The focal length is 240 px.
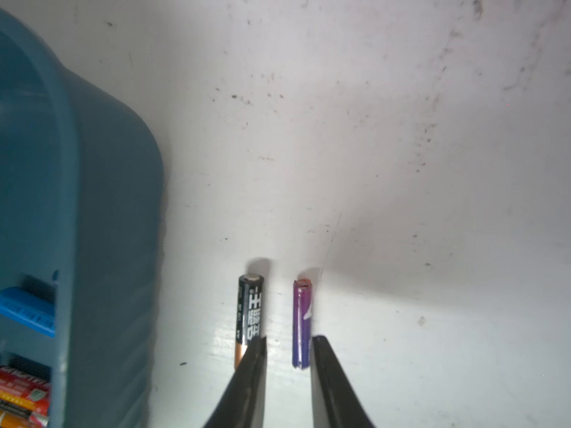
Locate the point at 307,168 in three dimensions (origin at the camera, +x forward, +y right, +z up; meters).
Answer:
(0.130, 0.012, 0.023)

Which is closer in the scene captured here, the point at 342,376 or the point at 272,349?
the point at 342,376

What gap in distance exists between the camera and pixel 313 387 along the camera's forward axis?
112 mm

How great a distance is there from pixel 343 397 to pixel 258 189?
0.095 metres

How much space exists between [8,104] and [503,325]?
0.995 feet

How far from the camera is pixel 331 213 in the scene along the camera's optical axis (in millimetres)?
131

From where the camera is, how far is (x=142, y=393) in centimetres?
13.4

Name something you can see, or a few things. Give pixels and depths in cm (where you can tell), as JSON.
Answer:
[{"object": "box", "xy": [106, 222]}, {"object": "purple battery", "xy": [301, 326], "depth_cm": 12.7}, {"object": "table", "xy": [421, 185], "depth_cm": 12.5}]

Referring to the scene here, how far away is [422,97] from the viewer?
12.3 centimetres

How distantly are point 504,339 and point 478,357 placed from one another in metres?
0.015

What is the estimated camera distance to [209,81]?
0.435 feet

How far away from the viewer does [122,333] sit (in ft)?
0.339

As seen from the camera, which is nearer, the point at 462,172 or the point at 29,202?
the point at 462,172

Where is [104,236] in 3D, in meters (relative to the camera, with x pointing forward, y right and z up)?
(0.084, -0.064, -0.007)

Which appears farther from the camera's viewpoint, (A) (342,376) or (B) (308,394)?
(B) (308,394)

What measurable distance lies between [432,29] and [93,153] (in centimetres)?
15.8

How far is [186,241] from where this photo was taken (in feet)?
0.458

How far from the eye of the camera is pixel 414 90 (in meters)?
0.123
